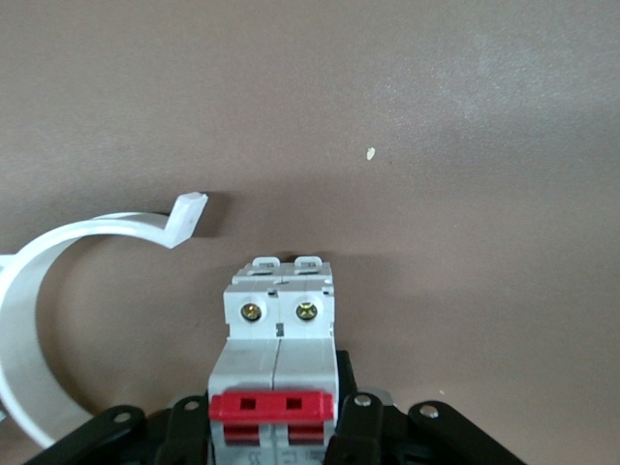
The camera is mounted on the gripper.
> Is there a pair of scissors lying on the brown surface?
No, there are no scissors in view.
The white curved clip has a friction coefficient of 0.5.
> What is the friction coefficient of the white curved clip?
The white curved clip's friction coefficient is 0.5.
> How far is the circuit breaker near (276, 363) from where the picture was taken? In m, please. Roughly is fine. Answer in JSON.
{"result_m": 0.11}
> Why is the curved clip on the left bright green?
The curved clip on the left is actually white, not green.
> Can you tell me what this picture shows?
A white circuit breaker with a red switch sits between black gripper fingers, with a curved white plastic clip to its left on a plain brownish surface.
